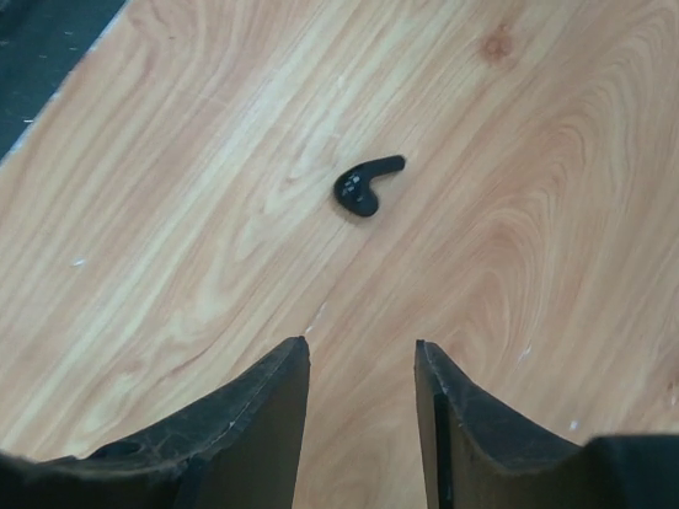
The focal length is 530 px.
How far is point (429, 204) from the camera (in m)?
0.21
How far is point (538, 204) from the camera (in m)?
0.22
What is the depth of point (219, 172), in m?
0.19
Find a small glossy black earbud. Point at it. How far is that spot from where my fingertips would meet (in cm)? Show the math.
Where the fingertips would meet: pixel (362, 356), depth ≈ 14.9 cm
Small glossy black earbud: pixel (354, 193), depth ≈ 19.5 cm
Forward = object depth − fingertip depth = 19.5 − 14.9 = 4.6 cm
Right of the fingertips ≈ -0.5 cm
Down from the fingertips ≈ -5.4 cm
Total distance = √(forward² + right² + down²) = √(4.6² + (-0.5)² + (-5.4)²) = 7.1 cm
